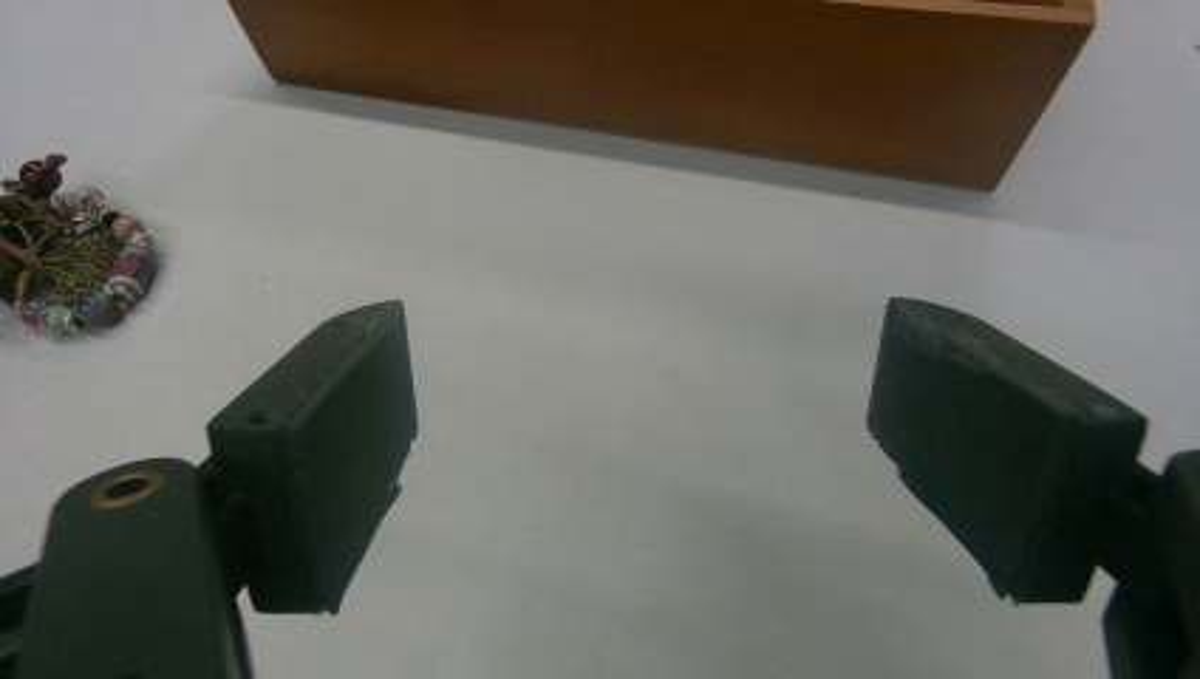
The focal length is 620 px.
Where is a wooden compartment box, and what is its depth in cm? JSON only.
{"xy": [898, 89], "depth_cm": 16.6}
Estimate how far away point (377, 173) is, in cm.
20.4
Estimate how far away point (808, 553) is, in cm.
12.9
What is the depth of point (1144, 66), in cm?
21.5
